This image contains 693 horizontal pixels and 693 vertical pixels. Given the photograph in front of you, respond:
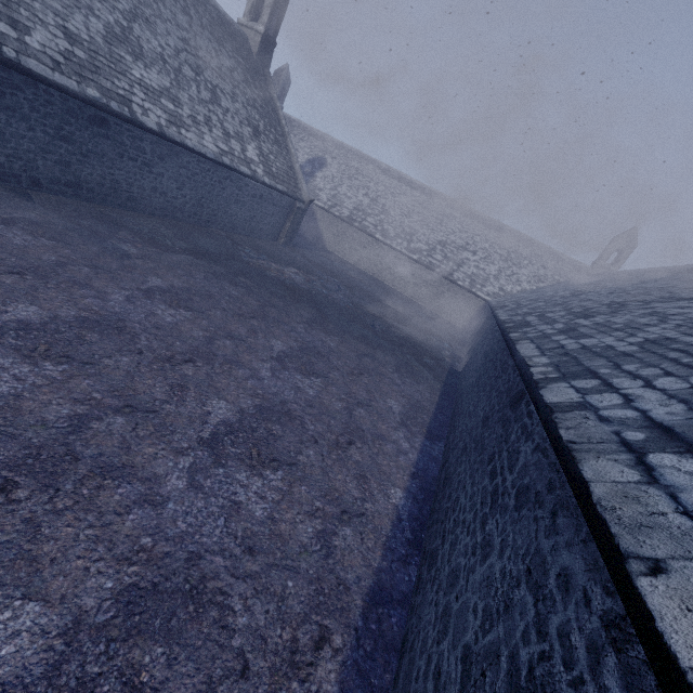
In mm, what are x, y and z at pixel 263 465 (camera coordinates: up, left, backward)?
(-1708, 1193, -4992)

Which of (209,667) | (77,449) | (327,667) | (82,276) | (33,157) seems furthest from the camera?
(33,157)

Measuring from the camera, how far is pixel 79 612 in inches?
107

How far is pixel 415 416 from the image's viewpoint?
8953 mm

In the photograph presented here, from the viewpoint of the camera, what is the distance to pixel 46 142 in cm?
940

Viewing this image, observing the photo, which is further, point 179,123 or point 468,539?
point 179,123

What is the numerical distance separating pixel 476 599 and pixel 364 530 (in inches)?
86.0

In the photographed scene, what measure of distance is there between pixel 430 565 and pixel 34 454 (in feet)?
15.3

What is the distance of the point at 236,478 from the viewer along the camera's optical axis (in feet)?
15.0

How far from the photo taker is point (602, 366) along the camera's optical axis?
171 inches

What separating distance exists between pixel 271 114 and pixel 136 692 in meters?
23.6

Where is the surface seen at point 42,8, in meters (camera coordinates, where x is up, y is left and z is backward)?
(8.71, 7.81, -8.91)

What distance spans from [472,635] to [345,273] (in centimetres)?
2238

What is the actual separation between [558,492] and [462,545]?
5.04 ft

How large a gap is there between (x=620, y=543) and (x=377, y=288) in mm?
23645

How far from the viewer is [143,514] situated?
3.60m

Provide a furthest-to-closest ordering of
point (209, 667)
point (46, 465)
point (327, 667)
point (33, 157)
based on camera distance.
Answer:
1. point (33, 157)
2. point (46, 465)
3. point (327, 667)
4. point (209, 667)

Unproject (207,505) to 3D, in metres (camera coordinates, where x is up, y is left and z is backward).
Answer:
(-1.85, 1.62, -4.04)

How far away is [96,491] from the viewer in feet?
11.7

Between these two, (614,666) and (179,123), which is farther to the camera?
(179,123)

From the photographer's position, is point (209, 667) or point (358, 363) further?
point (358, 363)

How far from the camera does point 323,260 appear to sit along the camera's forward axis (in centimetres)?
2394

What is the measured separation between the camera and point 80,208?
33.8 feet
